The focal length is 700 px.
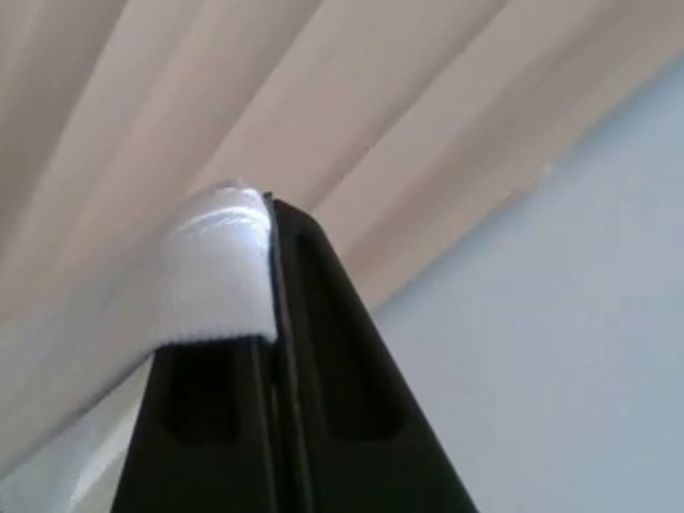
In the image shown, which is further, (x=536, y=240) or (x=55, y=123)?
(x=536, y=240)

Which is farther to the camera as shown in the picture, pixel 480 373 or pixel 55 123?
pixel 480 373

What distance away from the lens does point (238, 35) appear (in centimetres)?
73.0

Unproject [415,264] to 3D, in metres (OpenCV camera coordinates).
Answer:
(0.104, 0.013, 1.097)

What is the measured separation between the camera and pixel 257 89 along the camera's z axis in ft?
2.594

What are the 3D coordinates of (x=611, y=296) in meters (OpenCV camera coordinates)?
(0.308, 0.048, 0.902)

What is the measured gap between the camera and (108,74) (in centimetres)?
72.0

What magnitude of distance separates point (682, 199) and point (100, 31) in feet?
2.163

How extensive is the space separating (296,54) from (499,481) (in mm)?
592

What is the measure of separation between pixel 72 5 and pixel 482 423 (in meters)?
0.731

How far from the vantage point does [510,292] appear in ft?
3.312

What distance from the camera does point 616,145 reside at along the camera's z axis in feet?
3.078

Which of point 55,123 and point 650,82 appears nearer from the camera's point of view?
point 55,123

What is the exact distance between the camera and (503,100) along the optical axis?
34.79 inches

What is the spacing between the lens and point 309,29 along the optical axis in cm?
74.2

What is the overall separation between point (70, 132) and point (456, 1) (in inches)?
17.17

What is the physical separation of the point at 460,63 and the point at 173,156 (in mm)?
346

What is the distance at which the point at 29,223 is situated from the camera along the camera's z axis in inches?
33.98

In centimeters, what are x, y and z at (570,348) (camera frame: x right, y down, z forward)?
(27.0, 11.2, 92.6)

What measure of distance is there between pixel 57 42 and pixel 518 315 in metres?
0.670

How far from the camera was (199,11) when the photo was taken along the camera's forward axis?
2.291ft
